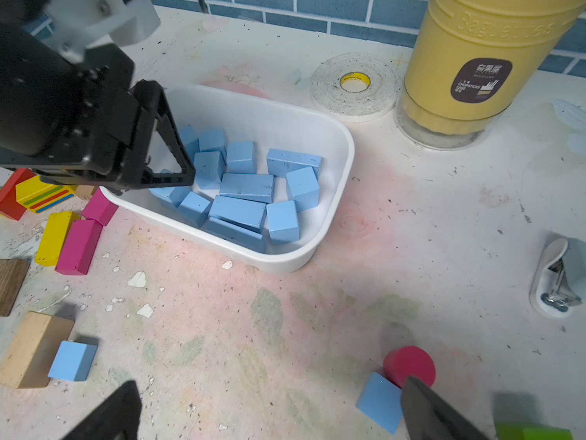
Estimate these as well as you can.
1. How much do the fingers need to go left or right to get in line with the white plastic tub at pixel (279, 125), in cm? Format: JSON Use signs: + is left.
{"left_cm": -1.5}
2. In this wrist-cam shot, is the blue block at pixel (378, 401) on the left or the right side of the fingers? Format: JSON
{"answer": "right"}
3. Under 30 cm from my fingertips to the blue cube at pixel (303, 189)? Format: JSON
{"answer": true}
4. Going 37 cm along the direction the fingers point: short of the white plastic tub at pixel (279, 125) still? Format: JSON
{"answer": false}
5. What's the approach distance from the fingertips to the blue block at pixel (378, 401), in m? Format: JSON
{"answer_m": 0.071}
